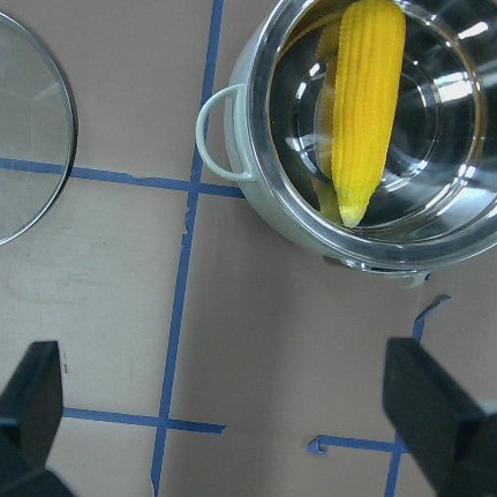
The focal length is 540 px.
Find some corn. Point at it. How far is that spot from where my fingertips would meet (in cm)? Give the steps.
Where the fingertips would meet: at (221, 354), depth ≈ 15.9 cm
Corn: at (374, 23), depth ≈ 42.1 cm
Ahead = object depth − fingertip depth = 42.1 − 15.9 = 26.2 cm
Right of the fingertips ≈ 13.9 cm
Down from the fingertips ≈ -19.5 cm
Straight-line distance = √(ahead² + right² + down²) = √(26.2² + 13.9² + (-19.5)²) = 35.5 cm
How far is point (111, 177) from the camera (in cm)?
51.4
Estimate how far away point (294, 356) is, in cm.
53.4
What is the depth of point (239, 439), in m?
0.54
